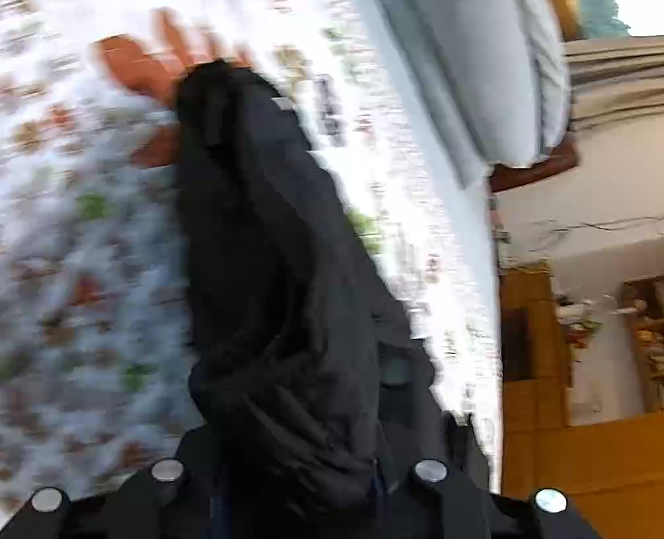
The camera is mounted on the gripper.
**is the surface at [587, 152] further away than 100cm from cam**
yes

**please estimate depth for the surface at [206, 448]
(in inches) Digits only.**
3.3

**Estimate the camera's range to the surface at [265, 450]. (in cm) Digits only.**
8.2

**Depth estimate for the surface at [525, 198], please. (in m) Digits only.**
2.207

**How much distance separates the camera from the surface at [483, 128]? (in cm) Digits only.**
95.2

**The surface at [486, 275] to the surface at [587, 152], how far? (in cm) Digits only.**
140.0

